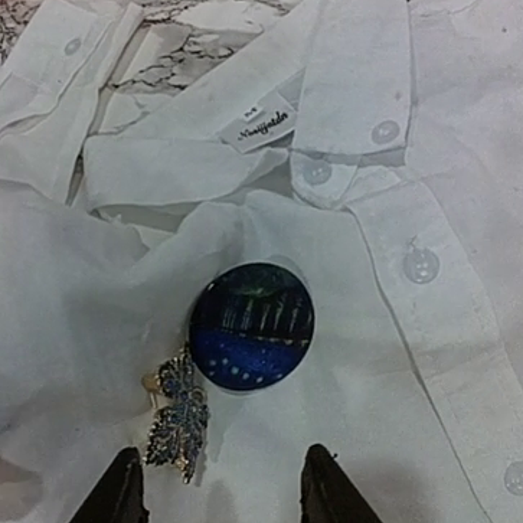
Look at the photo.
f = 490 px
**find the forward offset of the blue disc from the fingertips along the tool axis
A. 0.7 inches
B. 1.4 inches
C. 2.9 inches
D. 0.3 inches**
C. 2.9 inches

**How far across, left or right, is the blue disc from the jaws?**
0.5 inches right

